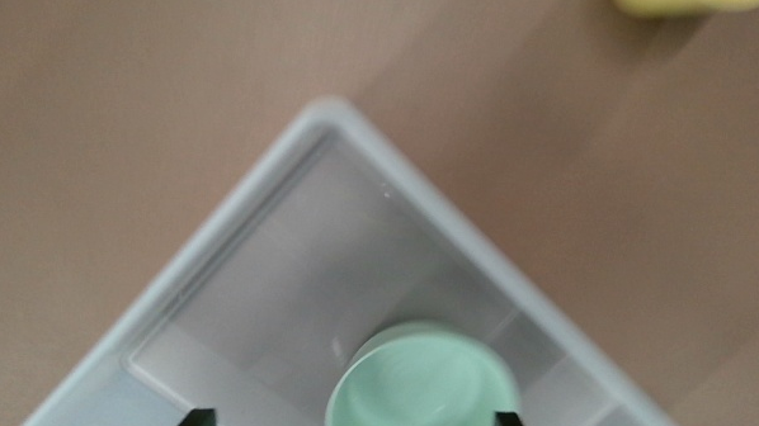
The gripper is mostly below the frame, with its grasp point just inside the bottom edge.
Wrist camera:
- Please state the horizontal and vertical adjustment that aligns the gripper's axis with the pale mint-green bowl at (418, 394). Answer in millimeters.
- right: 32mm, down: 68mm
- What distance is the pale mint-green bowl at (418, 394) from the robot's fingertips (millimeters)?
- around 197mm
